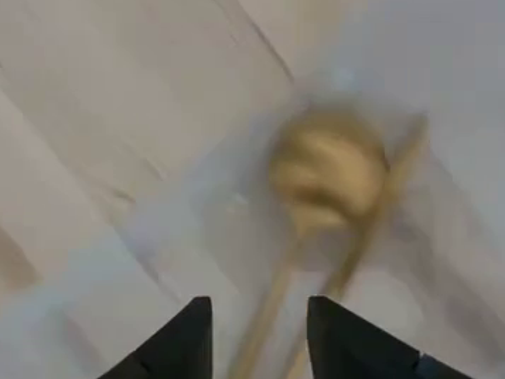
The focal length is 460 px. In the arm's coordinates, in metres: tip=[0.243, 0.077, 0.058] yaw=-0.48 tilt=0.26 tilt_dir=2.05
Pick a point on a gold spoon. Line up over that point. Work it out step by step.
Gold spoon: at (328, 161)
Spot straight below the gripper: (292, 244)
Error right in the picture ≈ 0.013 m
Error up in the picture ≈ 0.032 m
Picture right, in the arm's axes = (cos(yaw), sin(yaw)) = (cos(-0.48), sin(-0.48)) = (0.887, -0.462)
Picture up, in the arm's axes = (-sin(yaw), cos(yaw)) = (0.462, 0.887)
Move = error right · picture right + error up · picture up = 0.013 · (0.887, -0.462) + 0.032 · (0.462, 0.887) = (0.026, 0.022) m
New position = tip + move = (0.243, 0.077) + (0.026, 0.022) = (0.269, 0.099) m
Distance to move = √(0.026² + 0.022²) = 0.034 m
Lined up already (within 0.02 m)? 0.034 ≥ 0.02, so no
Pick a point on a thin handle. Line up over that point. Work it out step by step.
Thin handle: at (262, 323)
Spot straight below the gripper: (292, 244)
Error right in the picture ≈ -0.011 m
Error up in the picture ≈ -0.034 m
Picture right, in the arm's axes = (cos(yaw), sin(yaw)) = (cos(-0.48), sin(-0.48)) = (0.887, -0.462)
Picture up, in the arm's axes = (-sin(yaw), cos(yaw)) = (0.462, 0.887)
Move = error right · picture right + error up · picture up = -0.011 · (0.887, -0.462) + (-0.034) · (0.462, 0.887) = (-0.025, -0.025) m
New position = tip + move = (0.243, 0.077) + (-0.025, -0.025) = (0.218, 0.052) m
Distance to move = √((-0.025)² + (-0.025)²) = 0.035 m
Lined up already (within 0.02 m)? 0.035 ≥ 0.02, so no
